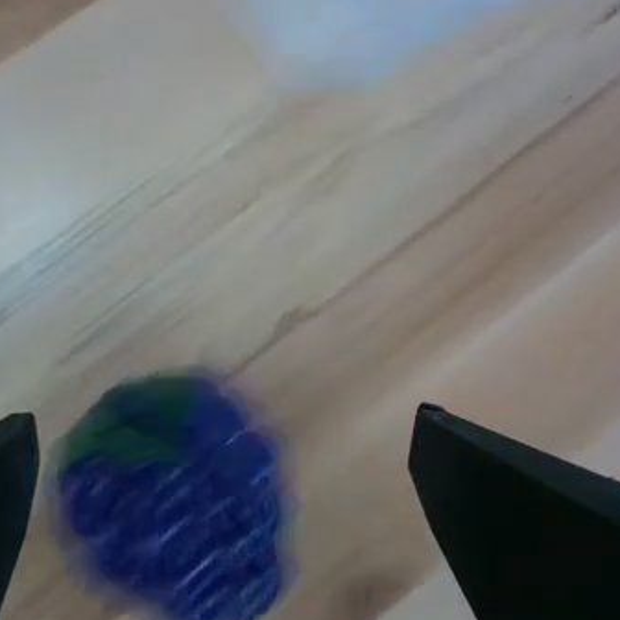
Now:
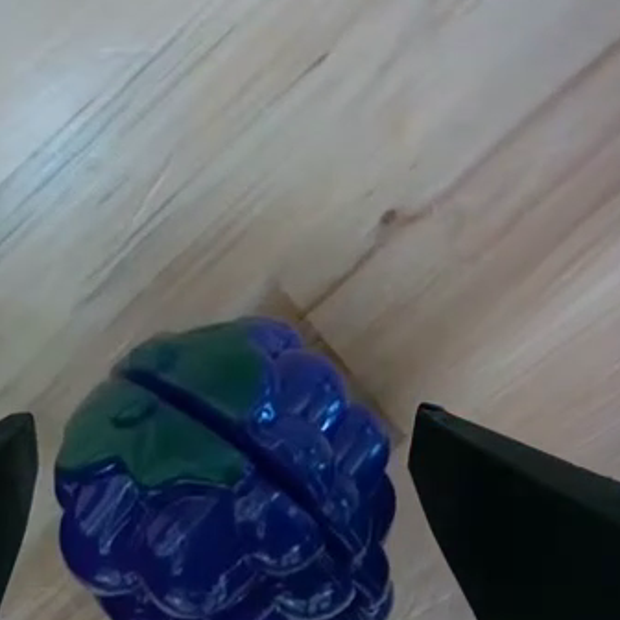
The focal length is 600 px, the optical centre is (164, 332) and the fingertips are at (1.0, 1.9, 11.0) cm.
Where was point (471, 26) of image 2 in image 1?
[355, 188]
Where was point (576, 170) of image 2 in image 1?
[429, 286]
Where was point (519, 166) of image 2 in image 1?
[388, 282]
